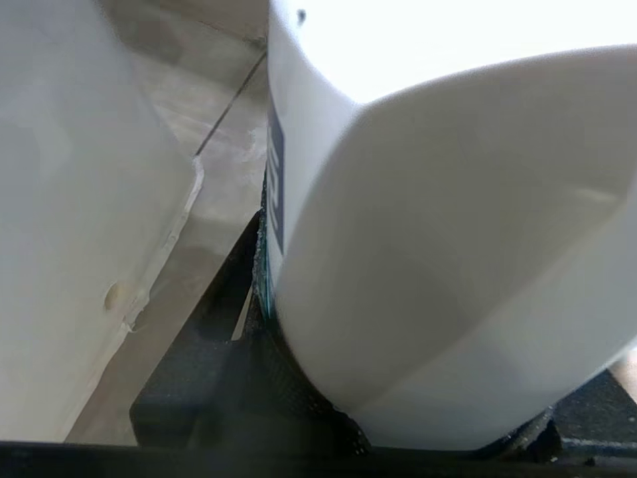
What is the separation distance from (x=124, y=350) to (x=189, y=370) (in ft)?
0.763

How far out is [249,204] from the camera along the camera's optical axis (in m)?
0.376

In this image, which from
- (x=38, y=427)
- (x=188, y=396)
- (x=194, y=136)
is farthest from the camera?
(x=194, y=136)

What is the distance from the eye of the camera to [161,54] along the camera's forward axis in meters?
0.436

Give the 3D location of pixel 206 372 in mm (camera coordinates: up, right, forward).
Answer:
(-24, -20, 77)

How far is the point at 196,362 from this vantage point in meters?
0.078

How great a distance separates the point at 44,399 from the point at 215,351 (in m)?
0.195

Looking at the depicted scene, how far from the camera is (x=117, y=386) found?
0.267 metres

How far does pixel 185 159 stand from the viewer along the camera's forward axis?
34.9 cm

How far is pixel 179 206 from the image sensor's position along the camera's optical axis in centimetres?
34.6

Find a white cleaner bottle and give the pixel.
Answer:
(469,233)

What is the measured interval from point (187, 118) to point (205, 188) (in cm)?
8.2

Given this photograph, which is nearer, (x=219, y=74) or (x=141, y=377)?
(x=141, y=377)

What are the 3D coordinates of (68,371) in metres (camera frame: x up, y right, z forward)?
(-0.073, -0.137, 0.236)

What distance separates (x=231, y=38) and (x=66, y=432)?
39.6 centimetres

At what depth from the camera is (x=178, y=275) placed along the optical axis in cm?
32.4

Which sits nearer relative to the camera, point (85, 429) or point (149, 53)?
point (85, 429)

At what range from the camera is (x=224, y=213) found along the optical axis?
0.367 metres
